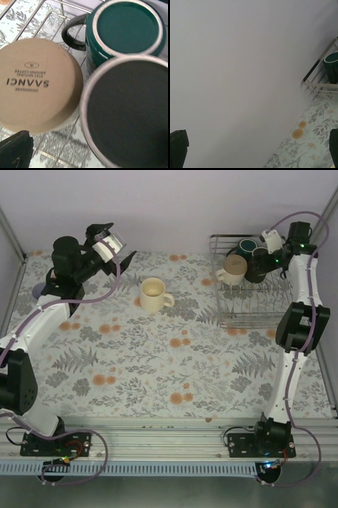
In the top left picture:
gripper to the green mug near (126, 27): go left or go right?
right
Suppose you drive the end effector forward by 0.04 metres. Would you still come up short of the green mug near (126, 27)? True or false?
true
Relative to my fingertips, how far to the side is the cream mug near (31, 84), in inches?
2.5 inches left
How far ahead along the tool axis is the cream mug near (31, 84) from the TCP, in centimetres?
roughly 4.5 centimetres
